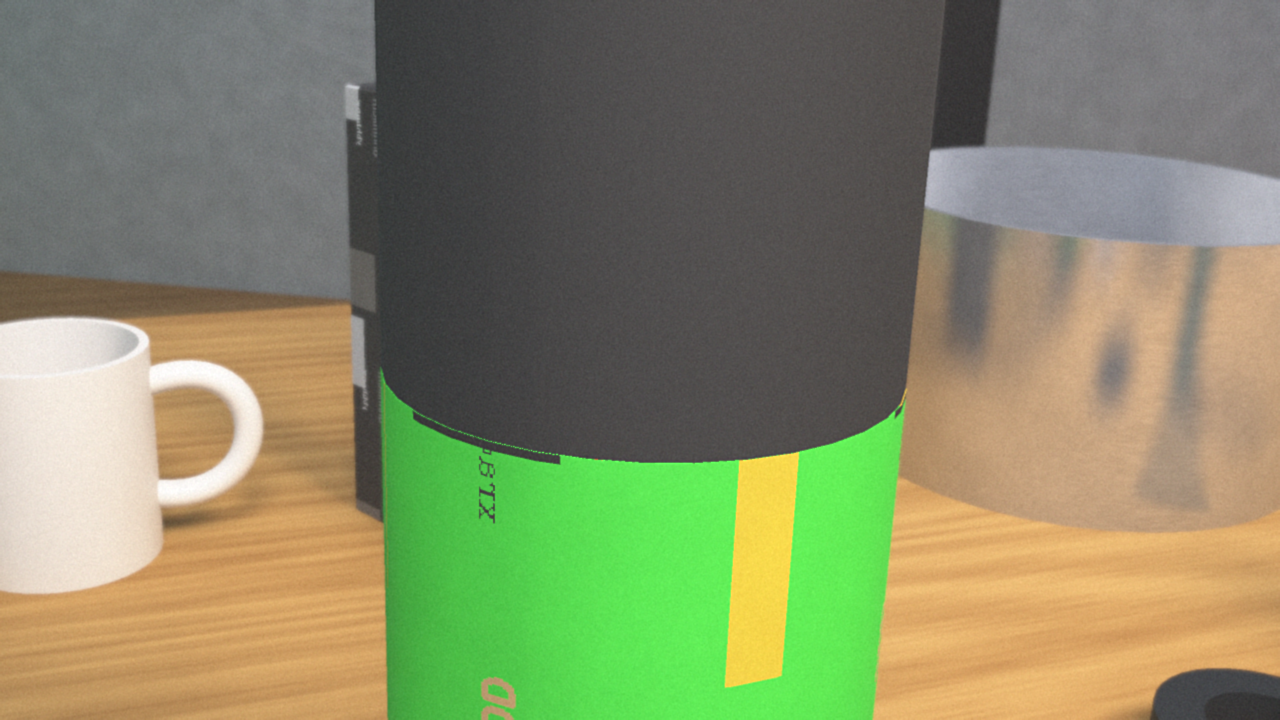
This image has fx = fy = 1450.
Q: How distant is the pot located at 1097,340 from the mug located at 96,451?
A: ~0.356m.
Q: In this photo, does the mug located at 96,451 lie less than 0.3m from the point the shot was taken from? Yes or no?
A: No.
Q: Using depth, how far is point 794,644 from point 1221,10?
A: ~3.049m.
Q: In terms of distance to the camera, which is greater: point 1264,163 or the pot located at 1097,340?
A: Point 1264,163.
